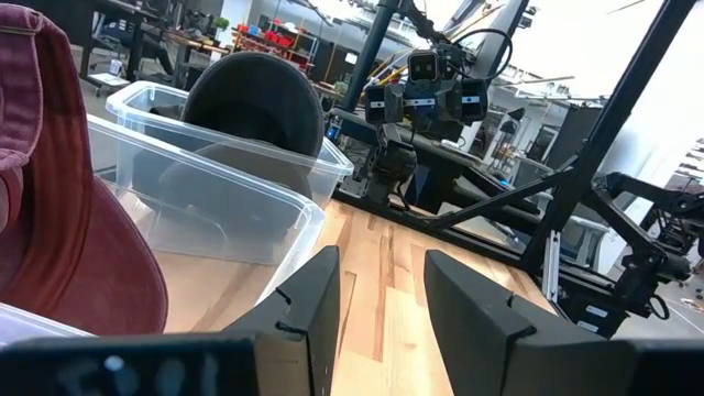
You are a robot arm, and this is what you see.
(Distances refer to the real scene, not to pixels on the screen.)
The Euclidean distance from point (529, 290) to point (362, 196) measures 35.4 centimeters.
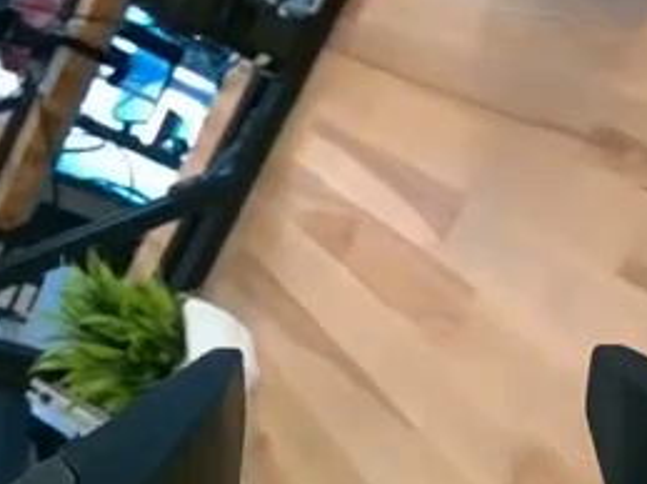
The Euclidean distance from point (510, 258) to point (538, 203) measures 3.4 centimeters.
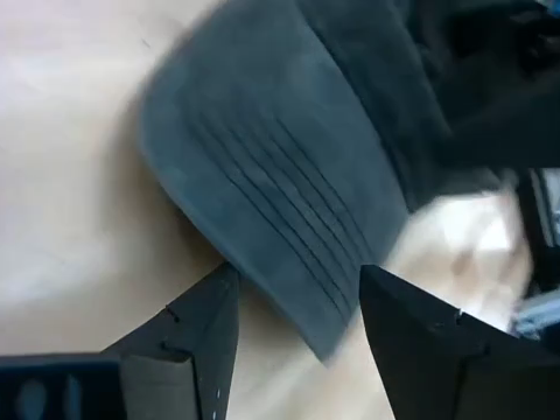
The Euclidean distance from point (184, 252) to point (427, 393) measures 11.1 centimeters.
